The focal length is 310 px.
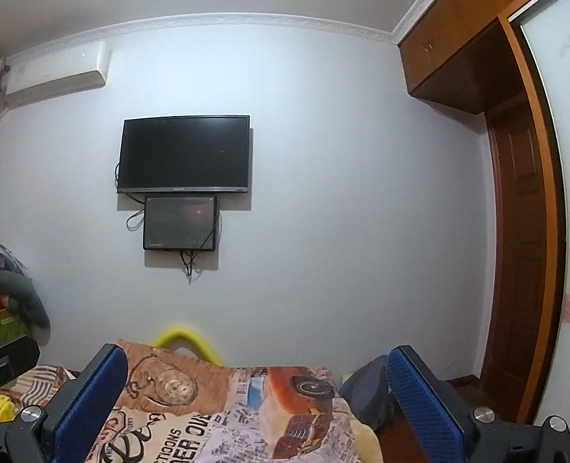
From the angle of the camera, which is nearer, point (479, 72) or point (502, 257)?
point (479, 72)

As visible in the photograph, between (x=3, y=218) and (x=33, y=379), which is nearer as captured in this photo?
(x=33, y=379)

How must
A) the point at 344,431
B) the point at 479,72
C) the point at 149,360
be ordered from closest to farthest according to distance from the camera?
the point at 344,431
the point at 149,360
the point at 479,72

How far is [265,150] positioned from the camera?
5.539 feet

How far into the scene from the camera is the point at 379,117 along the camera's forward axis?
1.805 metres

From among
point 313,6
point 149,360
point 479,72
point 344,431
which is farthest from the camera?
point 313,6

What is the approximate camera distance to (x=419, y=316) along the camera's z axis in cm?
177.1

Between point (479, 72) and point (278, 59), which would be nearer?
point (479, 72)

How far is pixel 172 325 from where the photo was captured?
1558 mm

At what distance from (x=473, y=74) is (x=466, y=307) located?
151.4 centimetres

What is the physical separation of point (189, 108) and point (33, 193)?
1.135 m

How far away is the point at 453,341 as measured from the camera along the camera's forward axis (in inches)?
71.30

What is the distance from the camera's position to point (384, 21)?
170.9 cm

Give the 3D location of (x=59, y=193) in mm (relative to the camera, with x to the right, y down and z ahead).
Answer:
(-1352, -268, 1497)

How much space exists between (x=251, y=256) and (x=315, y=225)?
1.284ft

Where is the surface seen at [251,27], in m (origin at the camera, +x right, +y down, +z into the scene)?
(-0.183, -1.378, 1.735)

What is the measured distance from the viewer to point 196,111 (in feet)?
5.410

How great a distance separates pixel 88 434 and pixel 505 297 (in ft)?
7.351

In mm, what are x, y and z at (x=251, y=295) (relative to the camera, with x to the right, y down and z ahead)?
(-178, 345, 1629)

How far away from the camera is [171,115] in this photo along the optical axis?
5.339 feet

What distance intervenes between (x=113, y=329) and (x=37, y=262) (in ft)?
2.206

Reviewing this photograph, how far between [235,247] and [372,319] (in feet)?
2.957

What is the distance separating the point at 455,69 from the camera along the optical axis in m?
1.412
